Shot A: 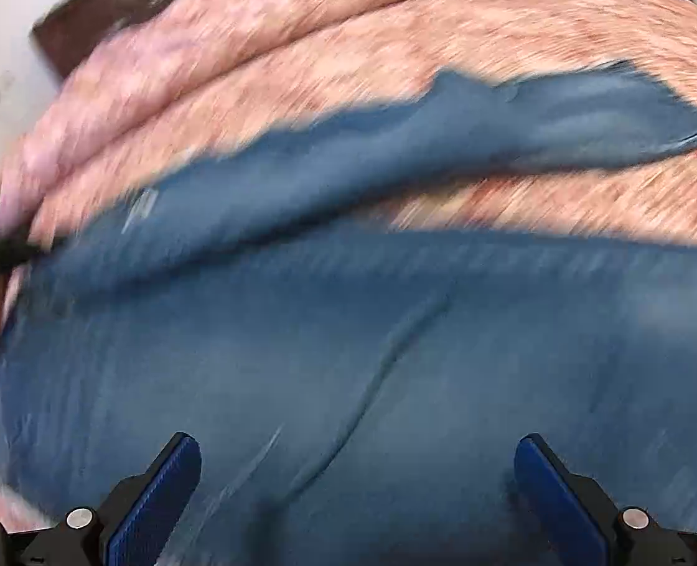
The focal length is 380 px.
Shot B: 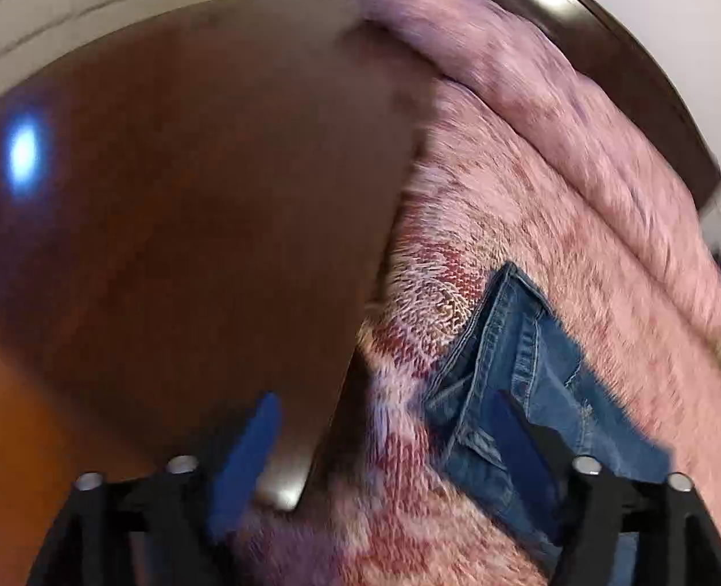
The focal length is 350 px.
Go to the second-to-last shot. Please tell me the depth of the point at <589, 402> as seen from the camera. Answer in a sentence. Looking through the camera, the point at <589, 402> is about 121 millimeters away.
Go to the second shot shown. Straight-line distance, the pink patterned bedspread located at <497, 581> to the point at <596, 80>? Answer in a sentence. The estimated distance from the point at <596, 80> to the pink patterned bedspread located at <497, 581> is 1819 millimeters.
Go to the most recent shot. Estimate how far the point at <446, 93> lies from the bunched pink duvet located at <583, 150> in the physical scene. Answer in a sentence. The straight-line distance between the bunched pink duvet located at <583, 150> and the point at <446, 93> is 300 millimeters.
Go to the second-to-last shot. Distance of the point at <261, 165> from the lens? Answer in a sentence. The camera is separated from the point at <261, 165> by 276 millimeters.
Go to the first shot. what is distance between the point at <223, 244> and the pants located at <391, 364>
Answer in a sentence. The direct distance between the point at <223, 244> and the pants located at <391, 364> works out to 142 millimeters.
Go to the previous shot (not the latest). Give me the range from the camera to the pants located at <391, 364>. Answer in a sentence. The pants located at <391, 364> lies at roughly 163 millimeters from the camera.
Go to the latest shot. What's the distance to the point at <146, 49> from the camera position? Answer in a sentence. The point at <146, 49> is at a depth of 206 millimeters.
